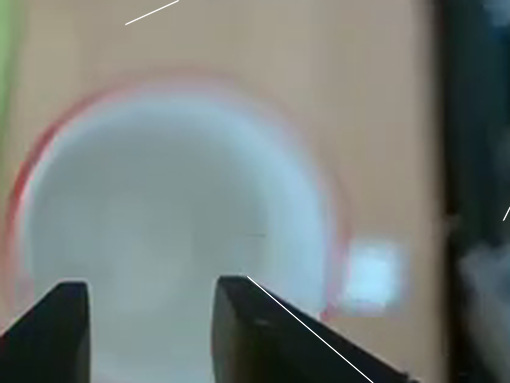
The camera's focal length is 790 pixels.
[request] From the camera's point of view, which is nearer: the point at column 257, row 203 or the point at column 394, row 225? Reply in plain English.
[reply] The nearer to the camera, of the point at column 257, row 203 and the point at column 394, row 225, is the point at column 257, row 203.
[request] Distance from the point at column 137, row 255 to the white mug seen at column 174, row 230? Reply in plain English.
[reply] A straight line from the white mug seen at column 174, row 230 to the point at column 137, row 255 would be 0.012 meters long.
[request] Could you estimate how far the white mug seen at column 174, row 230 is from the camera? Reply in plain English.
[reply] The depth of the white mug seen at column 174, row 230 is 0.212 meters.
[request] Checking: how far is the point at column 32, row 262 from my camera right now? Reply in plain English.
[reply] The depth of the point at column 32, row 262 is 0.186 meters.
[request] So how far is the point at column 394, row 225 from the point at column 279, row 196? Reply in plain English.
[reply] distance from the point at column 394, row 225 to the point at column 279, row 196 is roughly 0.132 meters
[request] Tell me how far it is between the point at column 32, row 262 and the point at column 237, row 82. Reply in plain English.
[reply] The distance separating the point at column 32, row 262 and the point at column 237, row 82 is roughly 0.150 meters.
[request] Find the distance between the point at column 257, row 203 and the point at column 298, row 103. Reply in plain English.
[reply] The estimated distance from the point at column 298, row 103 to the point at column 257, row 203 is 0.119 meters.
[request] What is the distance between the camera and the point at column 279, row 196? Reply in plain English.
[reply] The point at column 279, row 196 lies at roughly 0.212 meters from the camera.
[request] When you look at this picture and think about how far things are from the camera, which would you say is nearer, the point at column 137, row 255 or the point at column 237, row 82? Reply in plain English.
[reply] From the camera's viewpoint, the closer of the point at column 137, row 255 and the point at column 237, row 82 is the point at column 137, row 255.
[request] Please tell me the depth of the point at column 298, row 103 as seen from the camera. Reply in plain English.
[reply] The point at column 298, row 103 lies at roughly 0.324 meters from the camera.
